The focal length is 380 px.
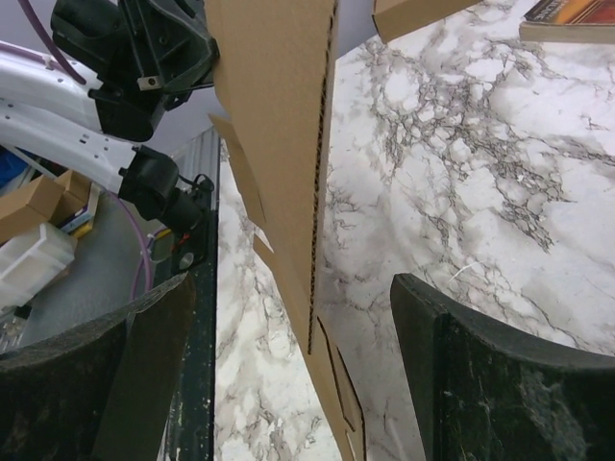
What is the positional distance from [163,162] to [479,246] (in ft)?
1.49

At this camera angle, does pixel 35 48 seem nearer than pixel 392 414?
No

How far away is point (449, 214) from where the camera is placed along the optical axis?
0.41 m

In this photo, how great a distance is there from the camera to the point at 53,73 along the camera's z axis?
1.375 feet

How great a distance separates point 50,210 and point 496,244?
0.83m

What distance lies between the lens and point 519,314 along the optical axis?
1.037 ft

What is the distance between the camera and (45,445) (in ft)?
0.22

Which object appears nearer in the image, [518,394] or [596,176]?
[518,394]

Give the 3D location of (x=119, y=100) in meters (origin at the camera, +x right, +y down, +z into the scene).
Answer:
(-0.208, -0.145, 0.411)

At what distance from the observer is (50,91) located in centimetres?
42.3

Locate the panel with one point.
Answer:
[279,125]

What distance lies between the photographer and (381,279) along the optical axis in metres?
0.40

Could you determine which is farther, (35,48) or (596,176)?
(35,48)

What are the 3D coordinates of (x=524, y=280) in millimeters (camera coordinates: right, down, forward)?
(189, 43, 329)

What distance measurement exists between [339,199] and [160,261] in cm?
33.8

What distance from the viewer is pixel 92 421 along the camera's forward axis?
3.01 inches

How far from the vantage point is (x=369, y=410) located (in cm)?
33.5

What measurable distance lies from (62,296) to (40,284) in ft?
0.21
